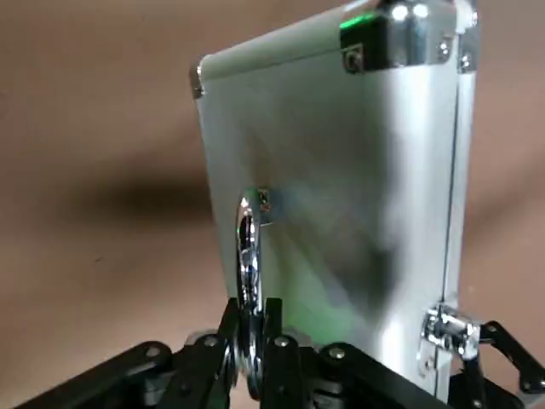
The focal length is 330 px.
How much farther from the viewer is point (32, 330) than the lid at (323, 145)? (Unit: mm) 287 mm
Identify the one closer to the camera: point (258, 262) or point (273, 364). point (273, 364)
Give the depth of point (301, 224) relative to the camera. (Unit: mm) 156 mm
